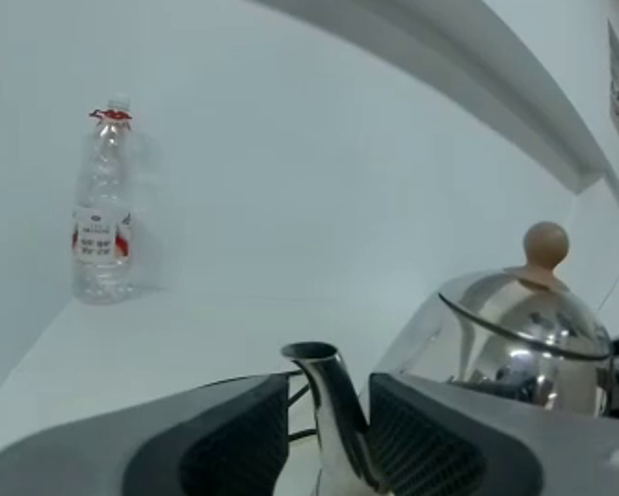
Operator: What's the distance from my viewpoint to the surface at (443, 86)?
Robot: 56.8 centimeters
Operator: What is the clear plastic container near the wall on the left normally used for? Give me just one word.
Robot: Drinking
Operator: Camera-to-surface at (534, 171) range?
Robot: 77.9 centimeters
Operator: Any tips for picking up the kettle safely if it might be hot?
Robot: Use its handle; avoid touching the metal.
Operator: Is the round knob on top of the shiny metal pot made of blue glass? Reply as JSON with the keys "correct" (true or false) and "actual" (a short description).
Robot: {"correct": false, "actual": "a brown, wooden-looking knob"}
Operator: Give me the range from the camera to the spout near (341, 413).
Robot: 9.5 centimeters
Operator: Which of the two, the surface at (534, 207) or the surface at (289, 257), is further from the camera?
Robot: the surface at (534, 207)
